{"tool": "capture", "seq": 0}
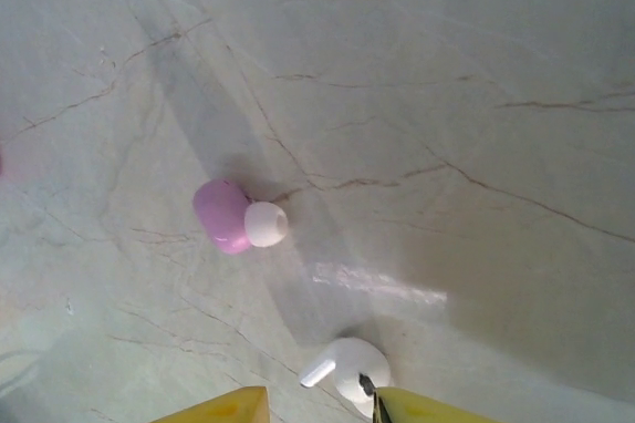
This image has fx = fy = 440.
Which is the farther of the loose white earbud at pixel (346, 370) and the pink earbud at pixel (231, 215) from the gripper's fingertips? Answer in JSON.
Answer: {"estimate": "pink earbud"}
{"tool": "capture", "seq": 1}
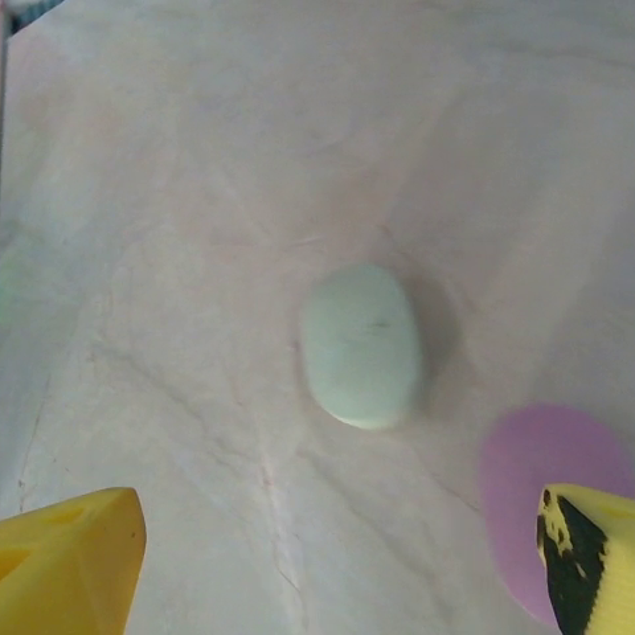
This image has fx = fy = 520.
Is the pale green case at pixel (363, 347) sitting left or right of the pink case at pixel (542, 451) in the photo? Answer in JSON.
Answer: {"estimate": "left"}
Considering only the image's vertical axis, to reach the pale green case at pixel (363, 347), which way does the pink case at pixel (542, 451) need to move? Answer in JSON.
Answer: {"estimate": "up"}
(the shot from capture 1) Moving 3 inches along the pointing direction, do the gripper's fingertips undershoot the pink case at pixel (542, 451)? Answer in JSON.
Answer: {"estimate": false}
